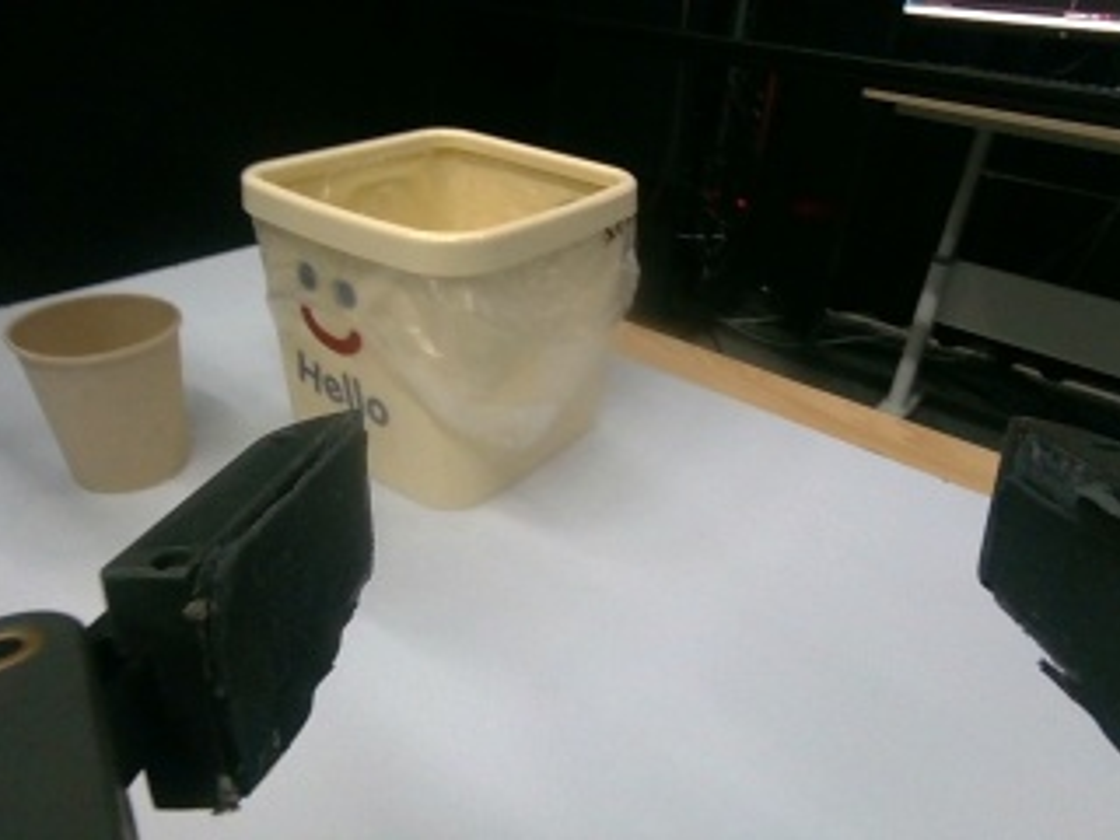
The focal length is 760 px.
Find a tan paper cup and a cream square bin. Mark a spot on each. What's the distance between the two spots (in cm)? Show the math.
Tan paper cup: pixel (113, 379), depth ~ 34.3 cm
Cream square bin: pixel (460, 337), depth ~ 33.6 cm
Difference in the image plane ~ 16.0 cm
Depth difference = 34.3 - 33.6 = 0.7 cm
Total distance = sqrt(difference in the image plane**2 + depth difference**2) = sqrt(16.0**2 + 0.7**2) = 16.0 cm
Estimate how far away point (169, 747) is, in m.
0.066
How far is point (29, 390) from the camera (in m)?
0.452
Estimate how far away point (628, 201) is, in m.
0.392
